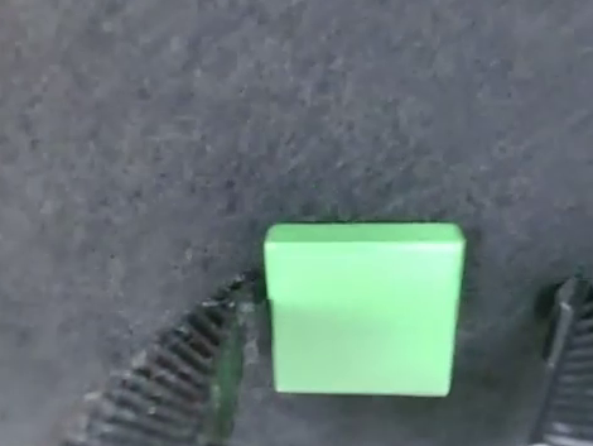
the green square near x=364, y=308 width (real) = 4cm
